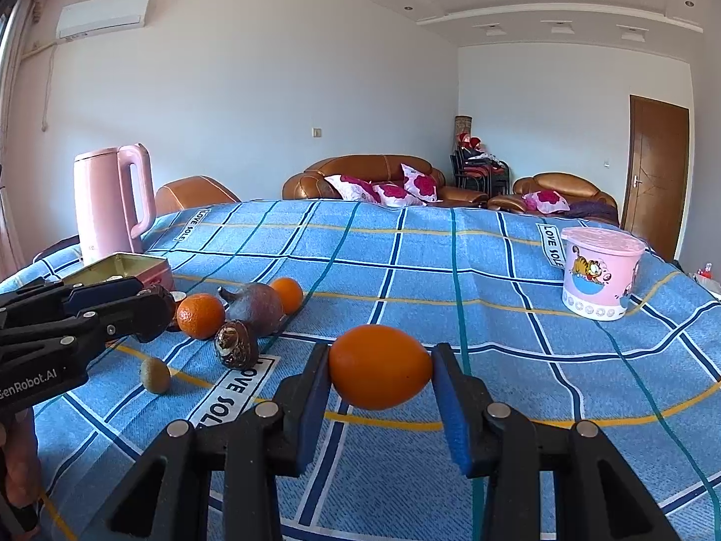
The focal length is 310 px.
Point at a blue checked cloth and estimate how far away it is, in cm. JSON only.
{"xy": [515, 336], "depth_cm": 24.4}
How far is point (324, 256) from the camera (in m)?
0.397
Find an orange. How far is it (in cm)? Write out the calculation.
Position in the image: (380, 365)
Edge pixels: (335, 386), (420, 344)
Size in the image = sqrt((420 - 335)**2 + (386 - 344)**2) = 95 px
Real size ~ 3.5 cm
Depth = focal length * real size / size in the image = 310 * 3.5 / 95 = 11.4 cm
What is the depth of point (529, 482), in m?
0.048
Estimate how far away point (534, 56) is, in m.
3.048
